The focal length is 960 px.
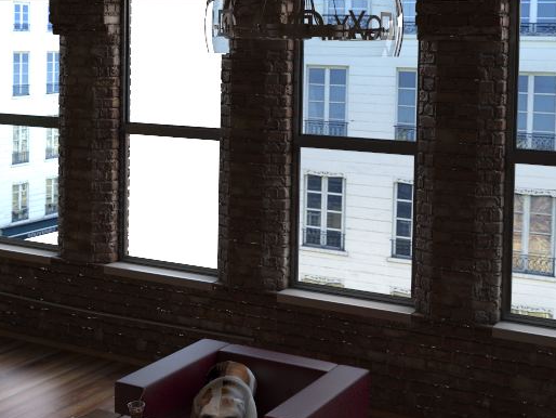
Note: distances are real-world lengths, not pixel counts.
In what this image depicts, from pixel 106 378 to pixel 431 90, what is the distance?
3044mm

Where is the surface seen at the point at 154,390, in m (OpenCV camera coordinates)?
(-0.64, 0.93, 5.13)

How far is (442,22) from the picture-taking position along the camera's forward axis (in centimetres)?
567

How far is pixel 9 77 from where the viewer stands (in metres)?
7.71

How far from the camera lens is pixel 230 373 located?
17.2 ft

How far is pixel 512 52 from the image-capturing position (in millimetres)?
5702

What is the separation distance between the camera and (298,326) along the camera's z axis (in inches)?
256

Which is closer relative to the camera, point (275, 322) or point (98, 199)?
point (275, 322)

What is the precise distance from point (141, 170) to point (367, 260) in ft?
6.21

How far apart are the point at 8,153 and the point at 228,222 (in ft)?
7.34

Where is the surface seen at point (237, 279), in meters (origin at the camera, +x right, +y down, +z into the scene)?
(-0.28, 0.48, 6.69)

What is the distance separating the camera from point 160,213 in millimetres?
7139

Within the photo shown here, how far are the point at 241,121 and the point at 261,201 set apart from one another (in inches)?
21.9

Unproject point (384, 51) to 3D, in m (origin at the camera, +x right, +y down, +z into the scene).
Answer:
(0.41, -0.60, 3.61)

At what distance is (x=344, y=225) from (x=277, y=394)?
141cm

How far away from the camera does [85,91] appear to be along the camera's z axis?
7114 mm

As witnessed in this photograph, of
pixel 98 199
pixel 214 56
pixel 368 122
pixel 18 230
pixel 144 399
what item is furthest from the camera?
pixel 18 230

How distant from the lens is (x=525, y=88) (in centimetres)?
574

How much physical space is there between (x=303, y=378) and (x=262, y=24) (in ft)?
8.16

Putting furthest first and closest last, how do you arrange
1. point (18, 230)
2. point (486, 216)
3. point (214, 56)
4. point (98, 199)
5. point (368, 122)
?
point (18, 230)
point (98, 199)
point (214, 56)
point (368, 122)
point (486, 216)

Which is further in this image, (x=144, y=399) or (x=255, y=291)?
(x=255, y=291)

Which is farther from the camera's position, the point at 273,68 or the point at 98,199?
the point at 98,199

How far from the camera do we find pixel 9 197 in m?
7.85
